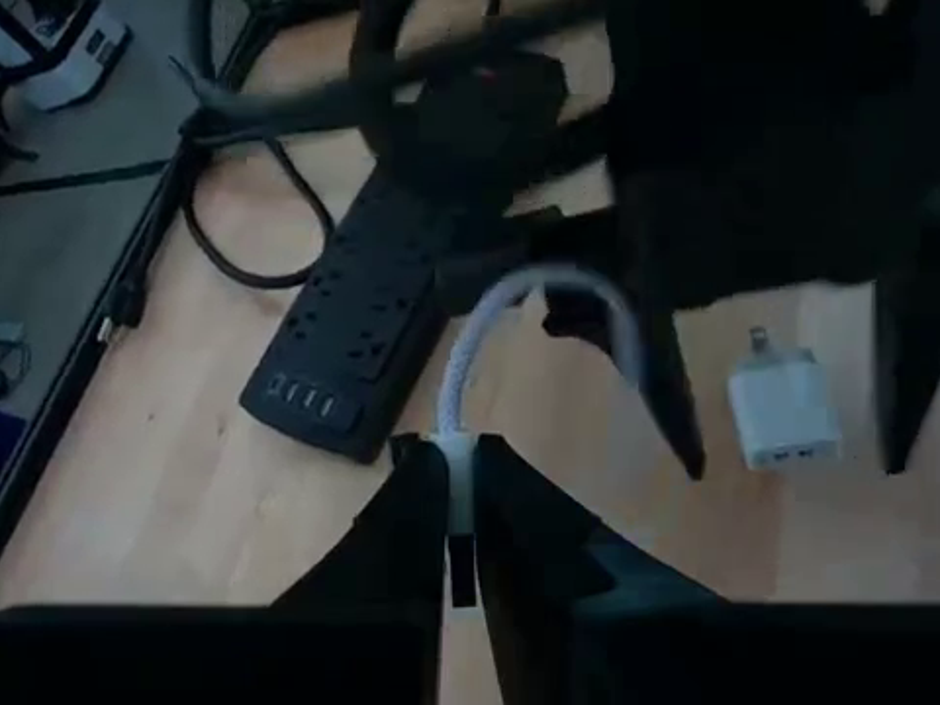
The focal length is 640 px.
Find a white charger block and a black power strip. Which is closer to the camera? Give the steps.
White charger block: at (776, 384), depth ≈ 24.6 cm
Black power strip: at (355, 341), depth ≈ 36.4 cm
Comparison: 24.6 < 36.4
Answer: white charger block
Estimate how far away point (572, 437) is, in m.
0.315
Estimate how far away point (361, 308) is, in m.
0.373
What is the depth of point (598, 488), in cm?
29.8
